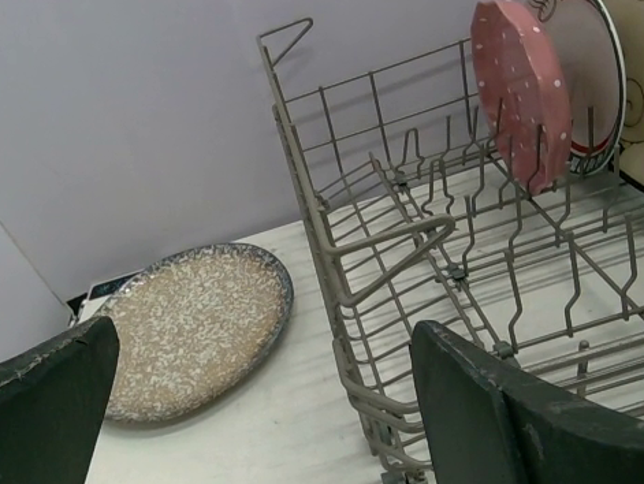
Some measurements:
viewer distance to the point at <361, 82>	65 centimetres
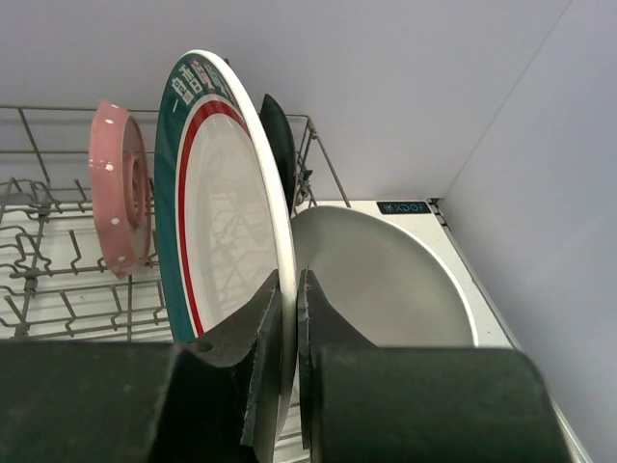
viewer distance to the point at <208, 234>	24 centimetres
